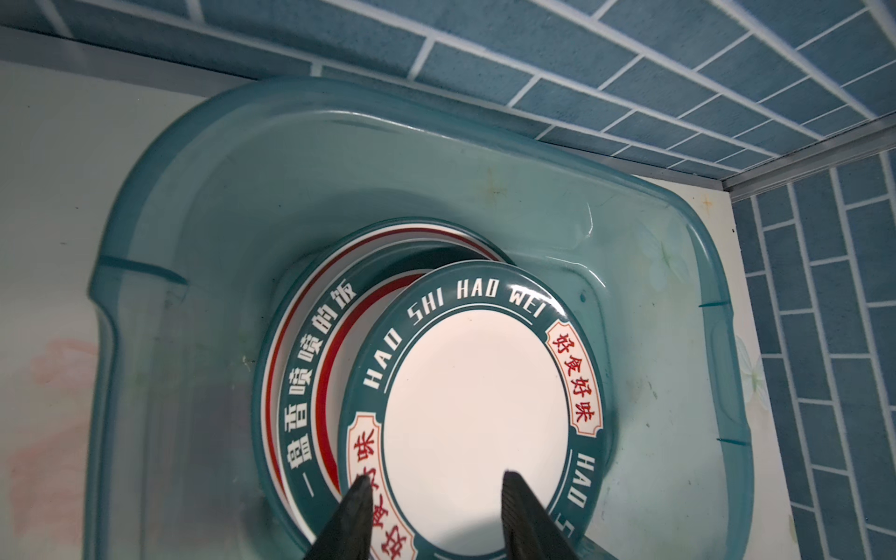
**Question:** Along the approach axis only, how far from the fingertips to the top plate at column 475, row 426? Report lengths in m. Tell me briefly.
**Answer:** Estimated 0.076 metres.

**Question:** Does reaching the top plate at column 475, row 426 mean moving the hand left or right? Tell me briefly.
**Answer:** Hmm, right.

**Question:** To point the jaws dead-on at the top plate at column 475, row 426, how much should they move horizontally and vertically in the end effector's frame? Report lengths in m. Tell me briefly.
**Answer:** Move 0.023 metres right and 0.062 metres down.

